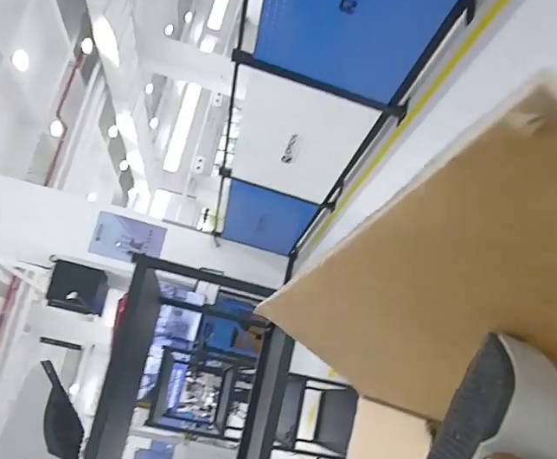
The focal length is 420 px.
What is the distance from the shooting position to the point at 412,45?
2393mm

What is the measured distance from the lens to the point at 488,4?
2148 mm

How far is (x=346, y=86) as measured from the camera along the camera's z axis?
2.69m

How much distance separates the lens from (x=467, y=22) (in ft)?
7.46

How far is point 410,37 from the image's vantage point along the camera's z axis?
7.712 ft

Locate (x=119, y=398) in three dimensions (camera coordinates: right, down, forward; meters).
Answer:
(-0.335, 0.354, 0.827)

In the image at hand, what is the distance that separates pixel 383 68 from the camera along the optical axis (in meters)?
2.55

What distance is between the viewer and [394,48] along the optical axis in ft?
7.94

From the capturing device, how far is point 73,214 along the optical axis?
3733mm

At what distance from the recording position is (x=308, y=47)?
2474 mm
